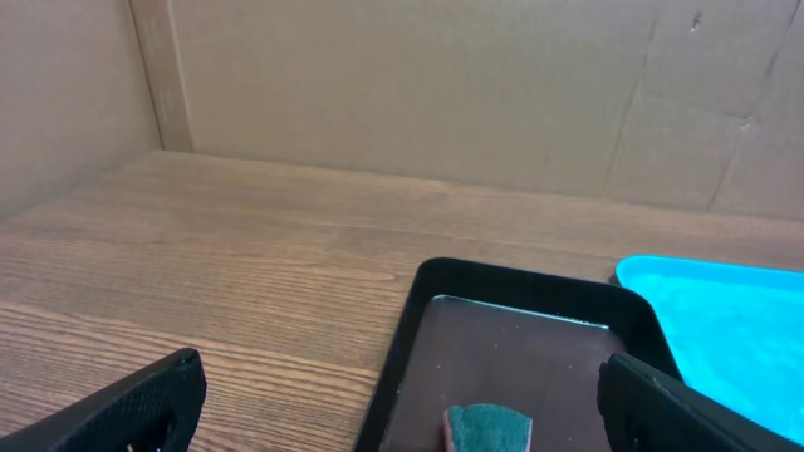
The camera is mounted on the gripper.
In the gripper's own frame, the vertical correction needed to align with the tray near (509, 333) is 15.5 centimeters down.
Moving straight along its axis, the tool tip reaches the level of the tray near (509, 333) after 19.3 centimeters.
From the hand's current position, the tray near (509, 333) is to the right.
